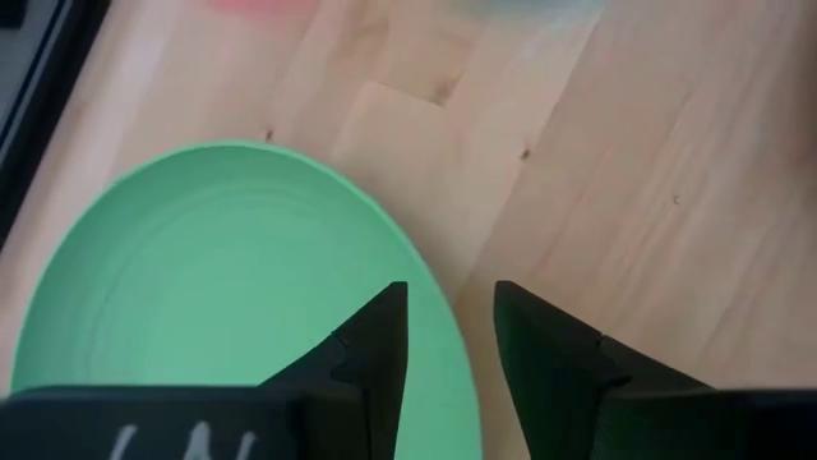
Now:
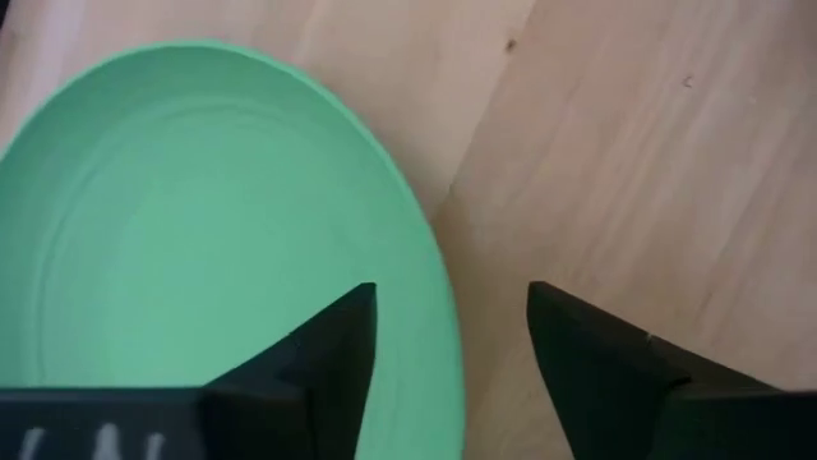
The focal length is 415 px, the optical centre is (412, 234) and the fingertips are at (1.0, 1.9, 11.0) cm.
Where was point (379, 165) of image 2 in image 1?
[398, 245]
